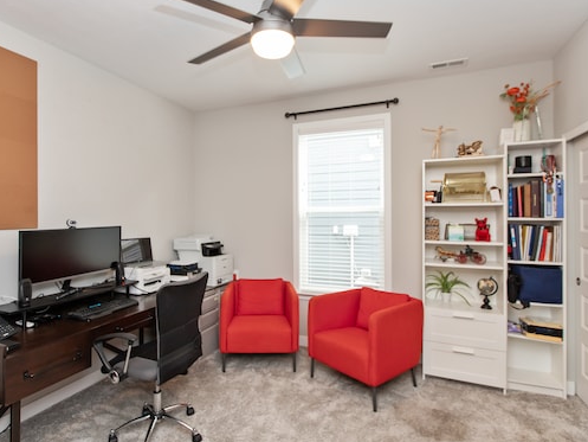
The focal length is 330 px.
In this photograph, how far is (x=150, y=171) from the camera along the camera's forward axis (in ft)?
11.4

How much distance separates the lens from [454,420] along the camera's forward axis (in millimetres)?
2521

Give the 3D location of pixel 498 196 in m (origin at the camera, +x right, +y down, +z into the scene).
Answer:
(1.75, -0.22, 3.01)

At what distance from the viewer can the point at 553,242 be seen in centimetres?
286

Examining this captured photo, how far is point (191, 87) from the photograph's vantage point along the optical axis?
3.37 metres

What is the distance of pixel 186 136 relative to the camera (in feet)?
13.4

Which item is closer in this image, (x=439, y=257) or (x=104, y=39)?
(x=104, y=39)

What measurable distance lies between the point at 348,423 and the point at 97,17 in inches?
130

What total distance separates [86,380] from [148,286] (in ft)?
3.00

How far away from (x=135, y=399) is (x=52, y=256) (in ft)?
4.29

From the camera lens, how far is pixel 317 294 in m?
3.75

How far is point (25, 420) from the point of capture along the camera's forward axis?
7.49ft

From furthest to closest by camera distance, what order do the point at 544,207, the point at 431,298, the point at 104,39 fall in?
1. the point at 431,298
2. the point at 544,207
3. the point at 104,39

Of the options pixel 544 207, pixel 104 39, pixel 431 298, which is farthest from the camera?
pixel 431 298

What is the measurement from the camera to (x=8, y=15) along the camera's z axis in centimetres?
206

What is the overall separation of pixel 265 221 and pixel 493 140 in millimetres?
2427

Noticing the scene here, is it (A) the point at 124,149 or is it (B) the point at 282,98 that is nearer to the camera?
(A) the point at 124,149

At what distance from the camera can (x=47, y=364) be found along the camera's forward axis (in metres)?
1.77

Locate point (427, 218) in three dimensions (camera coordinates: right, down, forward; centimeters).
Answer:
(127, -3, 332)

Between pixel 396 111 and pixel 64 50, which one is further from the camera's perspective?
pixel 396 111

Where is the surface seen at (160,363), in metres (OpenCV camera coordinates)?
(-0.83, 0.87, 2.04)

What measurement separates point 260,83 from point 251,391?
2.86 m

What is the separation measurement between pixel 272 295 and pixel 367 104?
2.22m
